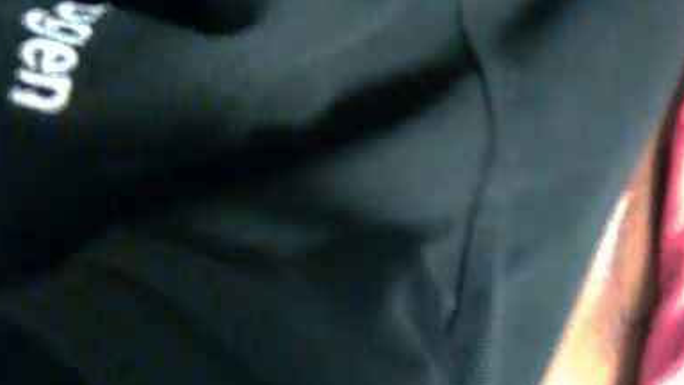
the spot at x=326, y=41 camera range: 118 millimetres
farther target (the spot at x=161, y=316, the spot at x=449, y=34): The spot at x=449, y=34
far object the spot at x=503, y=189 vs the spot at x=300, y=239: The spot at x=503, y=189
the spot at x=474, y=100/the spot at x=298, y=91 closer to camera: The spot at x=298, y=91
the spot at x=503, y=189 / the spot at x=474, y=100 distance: 22 millimetres
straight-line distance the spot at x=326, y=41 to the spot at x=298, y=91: 12 millimetres
